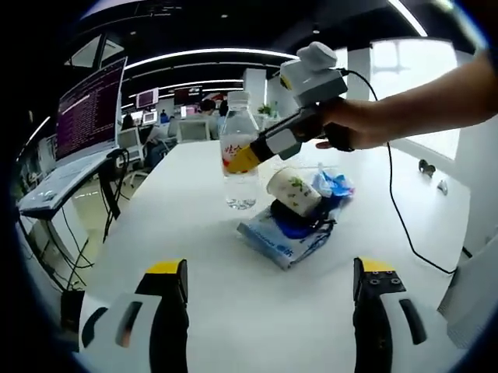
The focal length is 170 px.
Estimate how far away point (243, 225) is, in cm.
26.7
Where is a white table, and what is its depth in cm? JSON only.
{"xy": [257, 311], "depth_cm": 15.3}
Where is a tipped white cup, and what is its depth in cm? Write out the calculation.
Location: (291, 189)
Edge pixels: (274, 175), (315, 208)
Size in pixels = √((315 - 274)² + (208 - 175)²) = 53 px
True size ≈ 9.2 cm
Distance from the camera = focal length · true size / size in pixels = 170 · 9.2 / 53 = 29.5 cm
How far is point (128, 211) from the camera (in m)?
0.294
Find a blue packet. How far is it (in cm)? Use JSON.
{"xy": [282, 239], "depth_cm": 25.4}
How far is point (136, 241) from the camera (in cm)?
22.2
